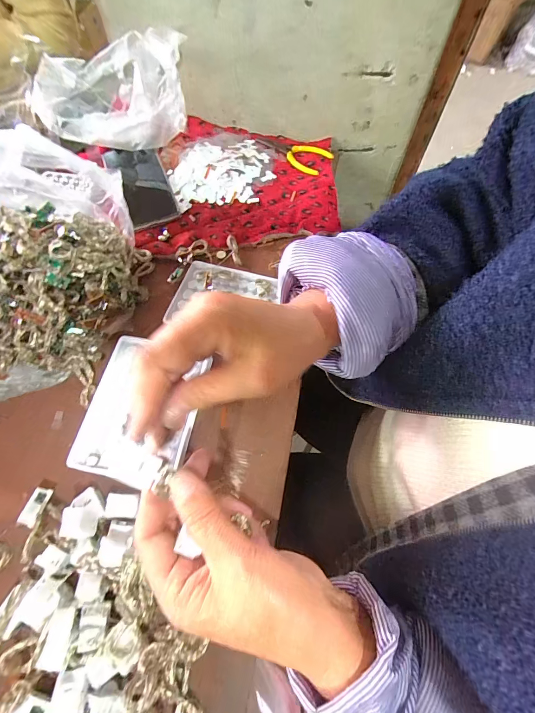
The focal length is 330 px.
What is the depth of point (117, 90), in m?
0.401
